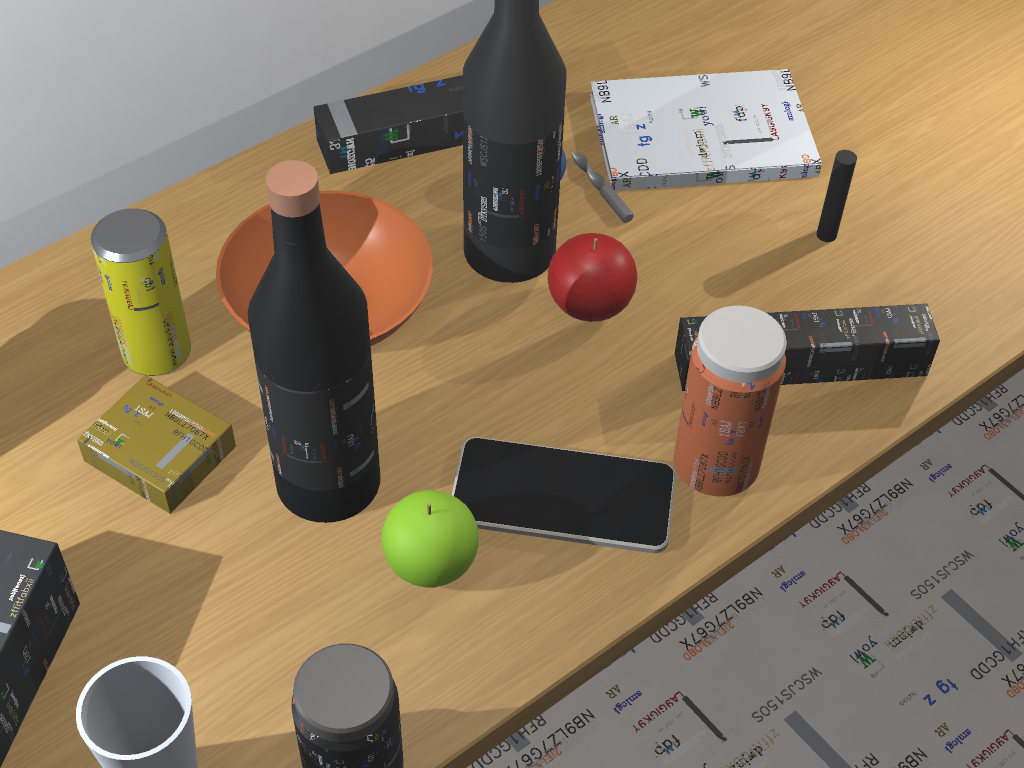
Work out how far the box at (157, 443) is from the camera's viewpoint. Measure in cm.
approximately 112 centimeters

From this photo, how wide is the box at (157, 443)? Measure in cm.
approximately 9 centimeters

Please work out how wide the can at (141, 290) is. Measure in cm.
approximately 5 centimeters

